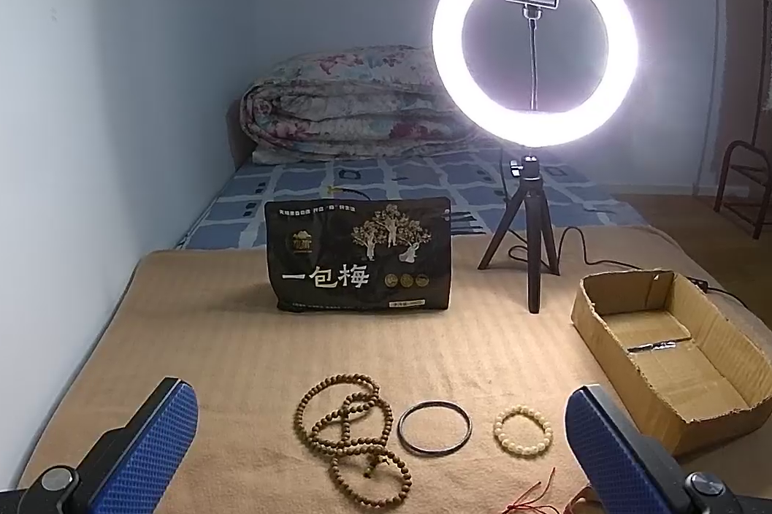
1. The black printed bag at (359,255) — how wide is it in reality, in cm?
14.3 centimetres
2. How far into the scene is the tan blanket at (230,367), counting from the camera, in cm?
48.8 centimetres
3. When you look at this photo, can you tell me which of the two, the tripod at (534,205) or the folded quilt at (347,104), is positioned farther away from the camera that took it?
the folded quilt
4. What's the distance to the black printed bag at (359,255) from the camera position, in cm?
56.8 centimetres
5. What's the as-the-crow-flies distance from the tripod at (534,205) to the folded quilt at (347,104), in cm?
81.8 centimetres
